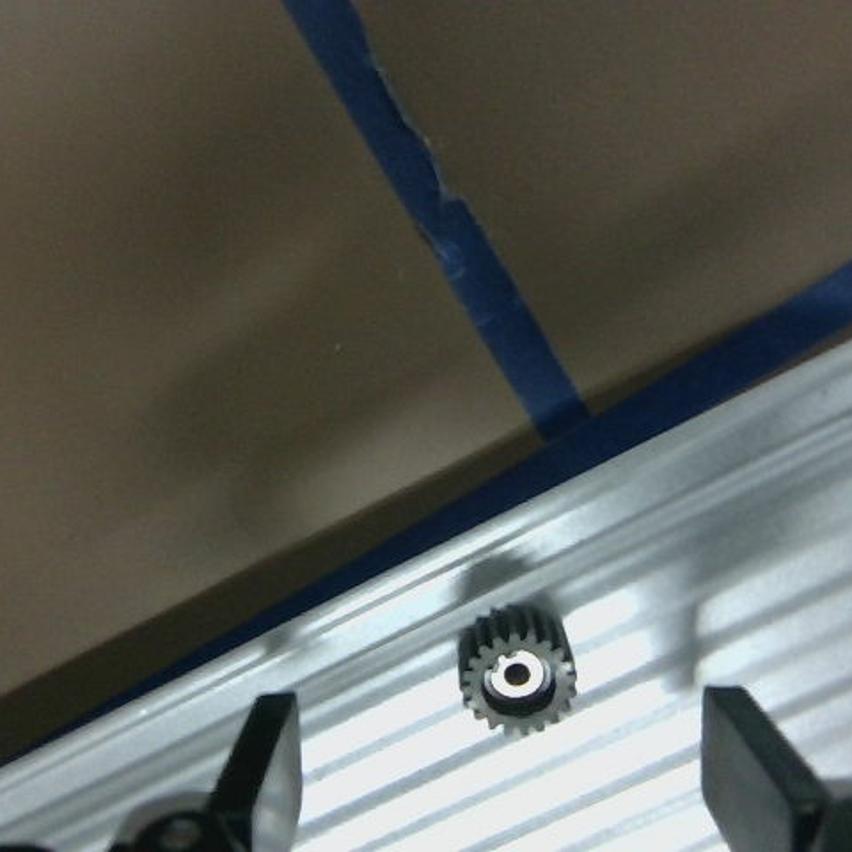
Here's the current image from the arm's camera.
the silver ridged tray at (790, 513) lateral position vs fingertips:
Right 5.4 centimeters.
